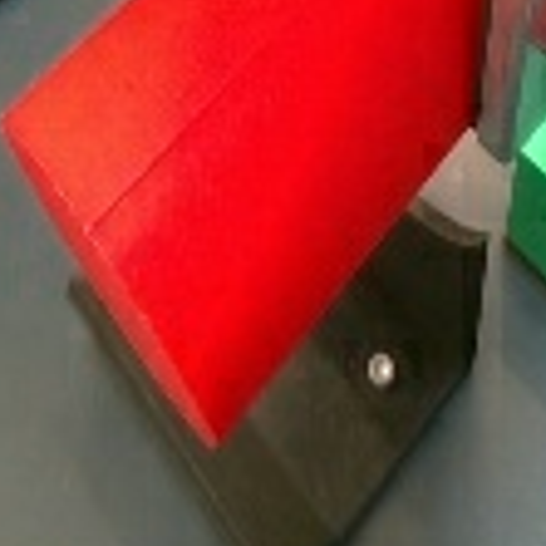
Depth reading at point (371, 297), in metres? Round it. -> About 0.32 meters.
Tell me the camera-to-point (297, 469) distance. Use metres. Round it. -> About 0.30 meters.
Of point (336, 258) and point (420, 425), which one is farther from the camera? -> Point (420, 425).
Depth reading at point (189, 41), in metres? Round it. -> About 0.12 meters.
